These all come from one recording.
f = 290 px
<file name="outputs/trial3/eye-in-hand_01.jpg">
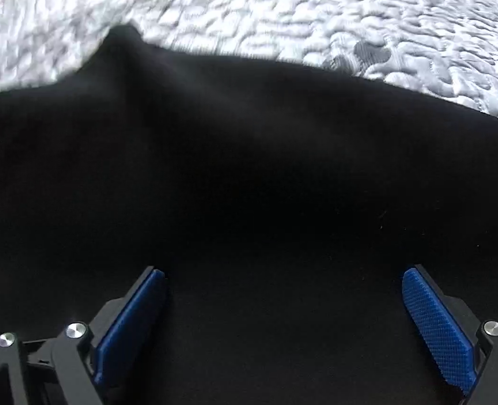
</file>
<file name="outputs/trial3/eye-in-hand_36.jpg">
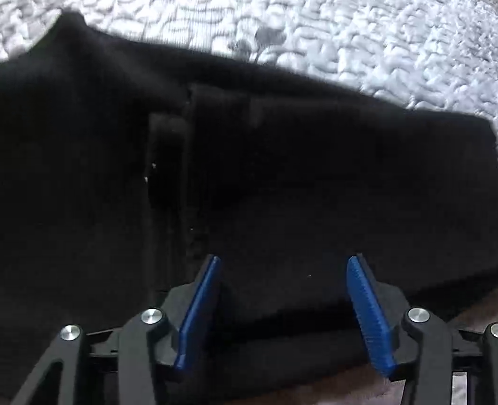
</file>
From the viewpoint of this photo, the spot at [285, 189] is 14.5 cm away.
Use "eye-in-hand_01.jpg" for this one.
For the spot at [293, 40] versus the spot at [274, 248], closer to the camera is the spot at [274, 248].
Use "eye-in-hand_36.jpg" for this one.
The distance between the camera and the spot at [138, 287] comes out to 12.4 cm.
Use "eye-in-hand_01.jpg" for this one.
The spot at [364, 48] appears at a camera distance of 15.5 cm.
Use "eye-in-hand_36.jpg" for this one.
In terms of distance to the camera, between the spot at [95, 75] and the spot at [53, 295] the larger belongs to the spot at [95, 75].
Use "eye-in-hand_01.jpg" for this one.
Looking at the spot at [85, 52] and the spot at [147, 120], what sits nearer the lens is the spot at [147, 120].
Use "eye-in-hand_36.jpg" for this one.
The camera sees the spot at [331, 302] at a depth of 12.7 cm.
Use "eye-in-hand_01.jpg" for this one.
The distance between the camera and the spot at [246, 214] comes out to 11.2 cm.
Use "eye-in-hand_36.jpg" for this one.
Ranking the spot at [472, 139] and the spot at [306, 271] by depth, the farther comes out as the spot at [472, 139].
